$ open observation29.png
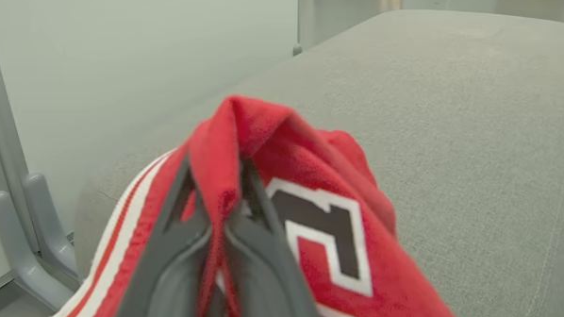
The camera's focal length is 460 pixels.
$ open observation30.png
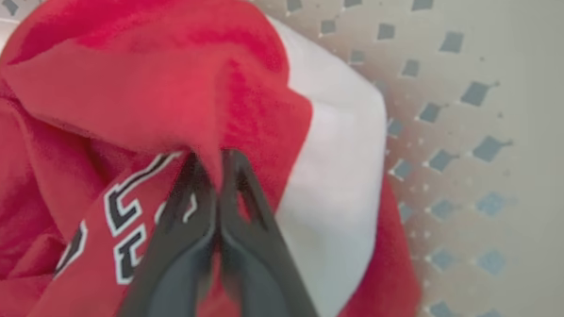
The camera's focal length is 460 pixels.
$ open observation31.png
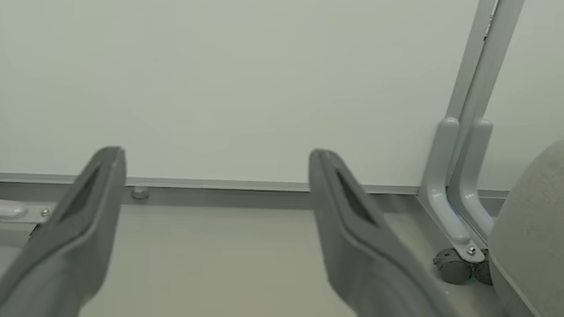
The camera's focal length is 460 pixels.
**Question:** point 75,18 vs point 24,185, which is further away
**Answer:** point 24,185

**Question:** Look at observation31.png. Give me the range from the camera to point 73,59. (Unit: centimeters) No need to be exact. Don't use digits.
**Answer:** seventy-four centimetres

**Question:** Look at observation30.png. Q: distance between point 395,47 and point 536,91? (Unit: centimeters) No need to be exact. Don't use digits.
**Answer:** four centimetres

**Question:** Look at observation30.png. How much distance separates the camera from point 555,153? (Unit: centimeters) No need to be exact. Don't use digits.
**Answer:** eleven centimetres

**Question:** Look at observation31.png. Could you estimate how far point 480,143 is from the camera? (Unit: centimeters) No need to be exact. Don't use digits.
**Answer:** ninety-six centimetres

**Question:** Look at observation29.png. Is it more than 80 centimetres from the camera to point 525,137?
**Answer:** no

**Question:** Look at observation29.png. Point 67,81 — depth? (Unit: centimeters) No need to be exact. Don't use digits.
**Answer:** seventy-eight centimetres

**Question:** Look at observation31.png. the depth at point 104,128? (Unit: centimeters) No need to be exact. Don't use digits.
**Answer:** eighty-two centimetres

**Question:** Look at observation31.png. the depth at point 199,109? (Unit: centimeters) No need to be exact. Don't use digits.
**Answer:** eighty-three centimetres

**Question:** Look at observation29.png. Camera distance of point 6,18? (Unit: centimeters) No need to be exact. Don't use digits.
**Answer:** sixty-six centimetres

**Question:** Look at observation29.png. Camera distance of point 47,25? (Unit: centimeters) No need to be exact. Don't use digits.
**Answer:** seventy-two centimetres

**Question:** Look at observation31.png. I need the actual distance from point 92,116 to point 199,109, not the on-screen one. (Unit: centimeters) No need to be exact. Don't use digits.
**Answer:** twenty centimetres

